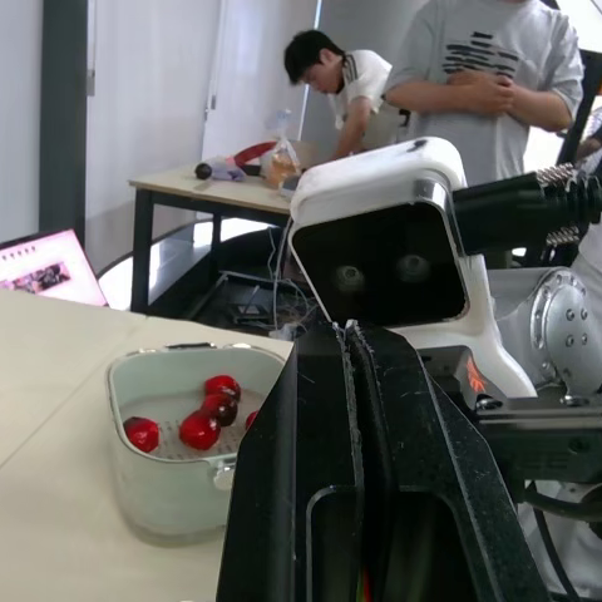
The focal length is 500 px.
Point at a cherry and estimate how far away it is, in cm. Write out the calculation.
Pixel: (200, 429)
Endpoints: (181, 421), (217, 439)
Apparent size = sqrt((217 - 181)**2 + (439 - 421)**2) = 40 px
True size ~ 3.0 cm
Depth = focal length * true size / apparent size = 500 * 3.0 / 40 = 37.5 cm
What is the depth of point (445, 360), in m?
0.130
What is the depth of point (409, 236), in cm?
12.4
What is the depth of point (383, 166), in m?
0.125
